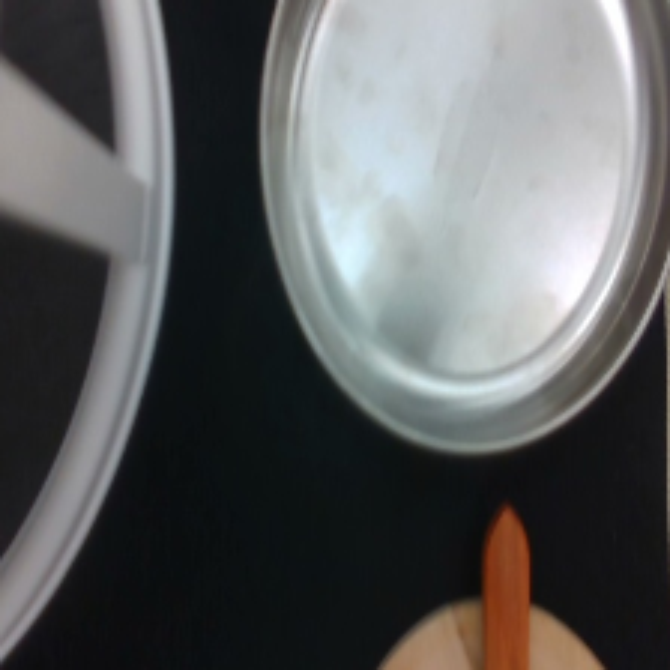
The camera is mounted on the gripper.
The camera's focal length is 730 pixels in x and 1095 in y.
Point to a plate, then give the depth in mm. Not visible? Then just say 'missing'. 462,210, 298mm
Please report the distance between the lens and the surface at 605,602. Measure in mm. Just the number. 298
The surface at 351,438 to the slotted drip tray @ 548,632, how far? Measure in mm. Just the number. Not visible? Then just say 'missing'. missing
